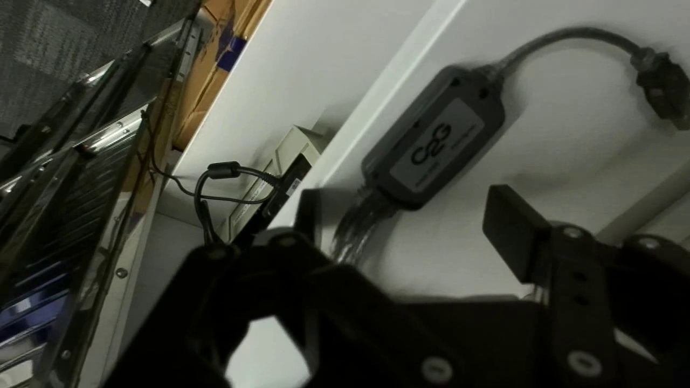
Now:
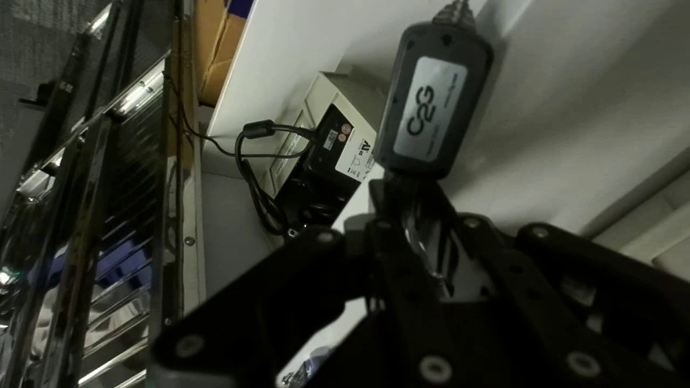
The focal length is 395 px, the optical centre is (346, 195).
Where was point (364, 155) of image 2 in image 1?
hidden
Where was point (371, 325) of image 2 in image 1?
on the gripper
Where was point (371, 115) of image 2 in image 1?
hidden
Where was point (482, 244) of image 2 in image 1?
on the gripper
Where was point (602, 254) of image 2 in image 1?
on the gripper
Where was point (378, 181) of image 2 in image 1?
moved
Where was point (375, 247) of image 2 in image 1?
on the gripper
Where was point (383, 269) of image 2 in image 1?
on the gripper
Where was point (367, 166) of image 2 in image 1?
hidden
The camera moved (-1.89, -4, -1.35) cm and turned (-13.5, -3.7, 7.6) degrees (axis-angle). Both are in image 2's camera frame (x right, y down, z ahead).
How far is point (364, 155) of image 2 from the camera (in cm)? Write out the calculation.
Same point in image 1: hidden, so can't triangulate
Depth by eye: about 43.2 cm
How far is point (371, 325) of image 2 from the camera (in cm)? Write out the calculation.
Same point in image 1: it moves with the camera, so can't triangulate
Depth by eye: about 8.7 cm
